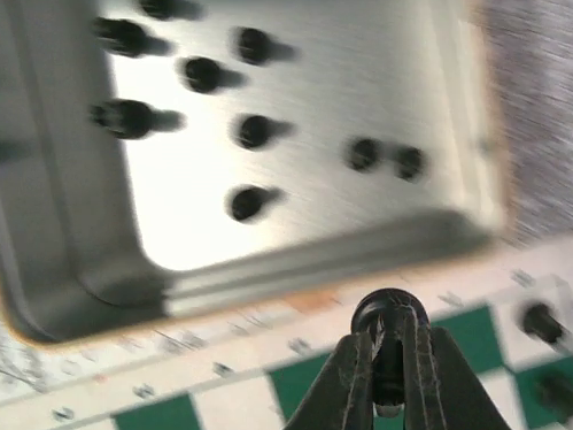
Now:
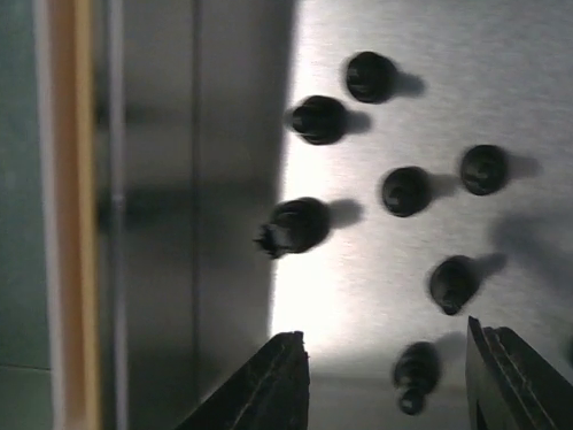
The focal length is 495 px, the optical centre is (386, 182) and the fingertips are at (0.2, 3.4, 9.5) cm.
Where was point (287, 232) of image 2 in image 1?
[120, 118]
